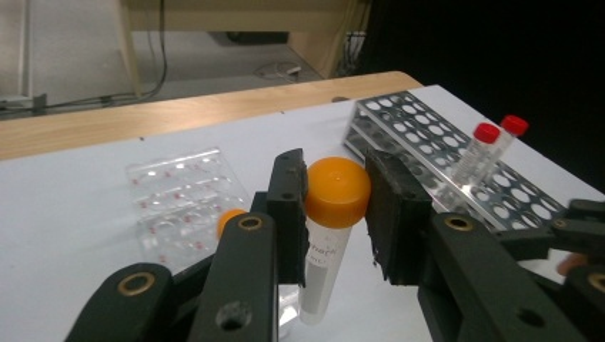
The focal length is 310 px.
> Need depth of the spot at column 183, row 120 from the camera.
It's 44.7 cm away.
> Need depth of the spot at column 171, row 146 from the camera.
It's 37.7 cm away.
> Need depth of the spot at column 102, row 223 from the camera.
It's 28.6 cm away.
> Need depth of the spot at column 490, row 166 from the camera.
It's 34.6 cm away.
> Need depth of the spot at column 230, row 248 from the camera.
It's 6.5 cm away.
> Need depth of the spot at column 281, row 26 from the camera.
It's 165.6 cm away.
